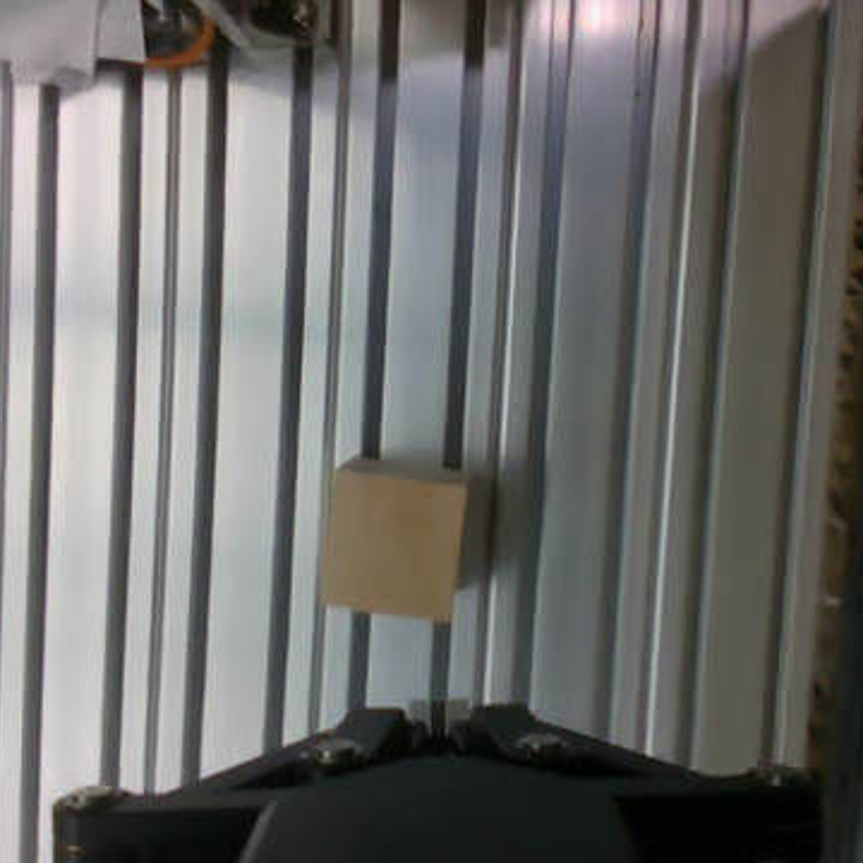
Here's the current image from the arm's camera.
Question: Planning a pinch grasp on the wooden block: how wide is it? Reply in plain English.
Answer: Around 57 millimetres across.

